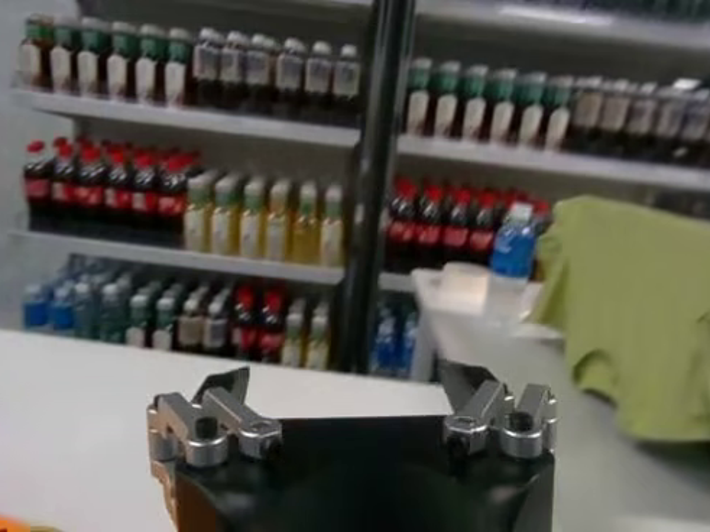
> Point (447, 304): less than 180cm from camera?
Yes
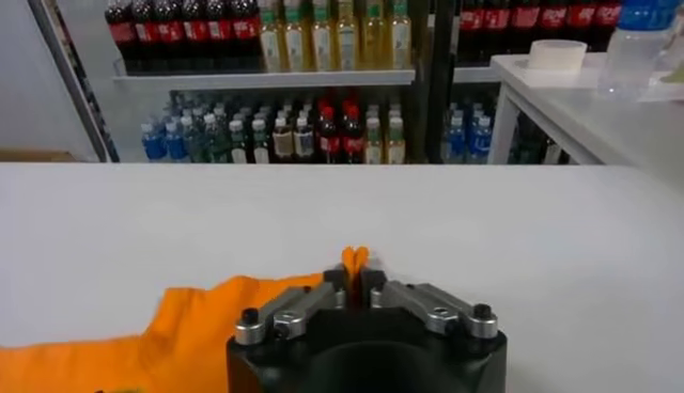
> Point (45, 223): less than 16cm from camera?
No
